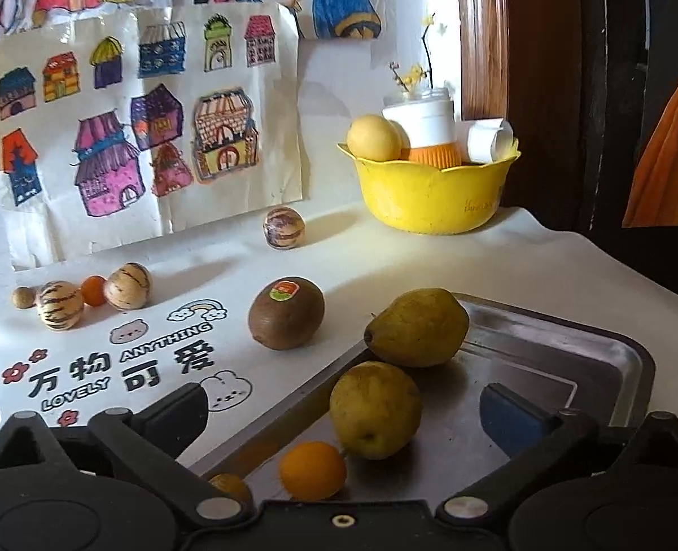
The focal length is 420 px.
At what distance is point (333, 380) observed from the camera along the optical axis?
0.28 m

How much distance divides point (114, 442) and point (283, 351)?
0.824 ft

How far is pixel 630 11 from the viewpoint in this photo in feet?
1.57

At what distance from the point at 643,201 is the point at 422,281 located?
1.943 feet

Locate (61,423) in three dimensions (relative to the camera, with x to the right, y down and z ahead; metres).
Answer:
(-0.209, 0.109, 0.253)

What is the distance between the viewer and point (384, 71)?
0.53 meters

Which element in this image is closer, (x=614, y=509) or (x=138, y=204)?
(x=614, y=509)

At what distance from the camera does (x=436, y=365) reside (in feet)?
0.95

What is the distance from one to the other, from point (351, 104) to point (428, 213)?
7.83 inches

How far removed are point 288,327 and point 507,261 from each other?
0.25 metres

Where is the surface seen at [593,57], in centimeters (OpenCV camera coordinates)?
(40.9, -35.6, 52.4)

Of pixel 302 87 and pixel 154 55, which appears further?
pixel 302 87

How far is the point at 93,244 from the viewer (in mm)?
411

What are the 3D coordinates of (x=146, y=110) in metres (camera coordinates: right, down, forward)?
(-0.205, -0.176, 0.392)

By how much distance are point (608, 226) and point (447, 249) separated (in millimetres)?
451

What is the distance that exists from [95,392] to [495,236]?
442mm

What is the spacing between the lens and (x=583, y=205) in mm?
654

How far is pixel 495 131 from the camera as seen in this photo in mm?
441

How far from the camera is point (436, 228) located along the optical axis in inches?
18.10

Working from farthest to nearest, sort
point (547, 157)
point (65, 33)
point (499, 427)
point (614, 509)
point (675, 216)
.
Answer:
1. point (675, 216)
2. point (547, 157)
3. point (65, 33)
4. point (499, 427)
5. point (614, 509)

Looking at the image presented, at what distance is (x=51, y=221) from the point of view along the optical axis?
0.38 metres

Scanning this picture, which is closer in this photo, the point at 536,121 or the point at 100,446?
the point at 100,446

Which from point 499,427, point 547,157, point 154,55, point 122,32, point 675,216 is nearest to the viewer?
point 499,427
